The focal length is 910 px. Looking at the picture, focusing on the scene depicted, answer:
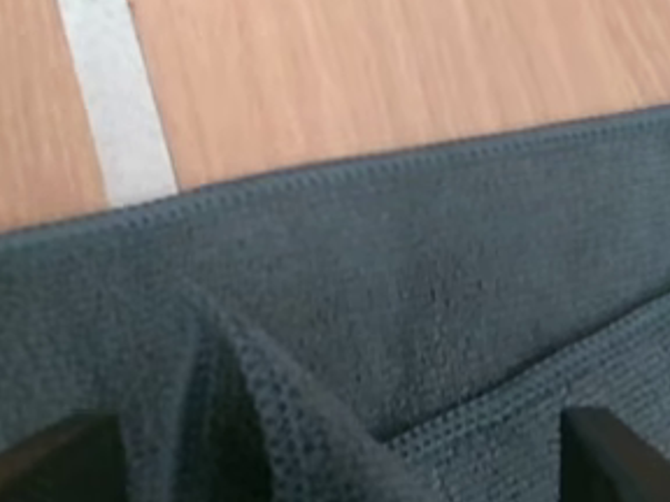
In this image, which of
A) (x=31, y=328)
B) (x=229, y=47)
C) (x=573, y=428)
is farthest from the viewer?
(x=229, y=47)

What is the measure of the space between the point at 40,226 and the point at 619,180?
0.375ft

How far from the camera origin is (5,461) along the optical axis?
0.10 metres

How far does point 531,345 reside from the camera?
17.6cm

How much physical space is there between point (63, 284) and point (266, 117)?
0.155 feet

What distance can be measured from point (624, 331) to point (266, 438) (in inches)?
3.09

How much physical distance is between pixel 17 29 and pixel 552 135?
104mm

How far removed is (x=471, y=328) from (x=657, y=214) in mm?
51

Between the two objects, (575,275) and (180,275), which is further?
(575,275)

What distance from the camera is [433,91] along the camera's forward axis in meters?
0.18

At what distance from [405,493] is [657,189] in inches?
3.51

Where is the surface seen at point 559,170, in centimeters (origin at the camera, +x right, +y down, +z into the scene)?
(4.7, -1.7, 18.4)

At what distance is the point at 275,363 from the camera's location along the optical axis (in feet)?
0.51

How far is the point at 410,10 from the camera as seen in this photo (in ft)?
0.60

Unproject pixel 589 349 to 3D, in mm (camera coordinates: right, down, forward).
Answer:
(51, 20, 179)

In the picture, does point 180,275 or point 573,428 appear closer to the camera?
point 573,428

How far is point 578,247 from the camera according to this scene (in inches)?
7.18

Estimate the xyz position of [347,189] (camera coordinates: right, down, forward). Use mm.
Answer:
(3, -12, 171)

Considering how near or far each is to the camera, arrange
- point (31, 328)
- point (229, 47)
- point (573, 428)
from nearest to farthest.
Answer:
1. point (573, 428)
2. point (31, 328)
3. point (229, 47)

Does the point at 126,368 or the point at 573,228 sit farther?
the point at 573,228

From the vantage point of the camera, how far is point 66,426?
111 mm

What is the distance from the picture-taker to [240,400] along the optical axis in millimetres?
156

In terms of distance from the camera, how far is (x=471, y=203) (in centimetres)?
17.8
